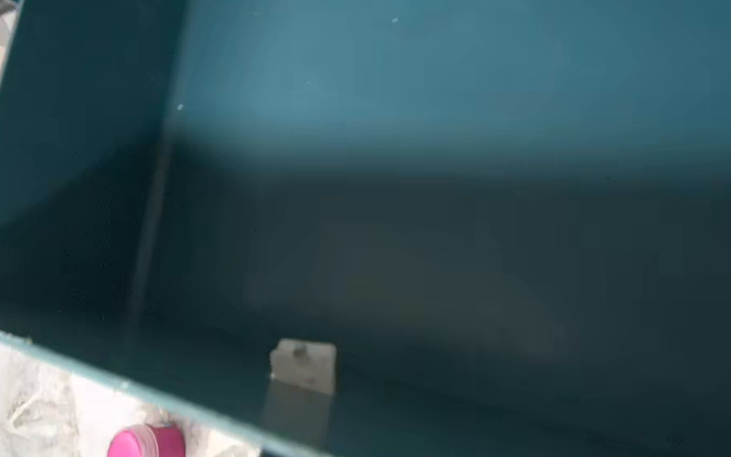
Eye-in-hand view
From the lens, pixel 277,453 is about 3.3 in away.
Pixel 510,113 has a depth from the camera of 4.6 in.
Pixel 320,427 and pixel 277,453 sit about 0.4 in from each other.
In camera coordinates, pixel 81,247 has a depth of 6.1 in.
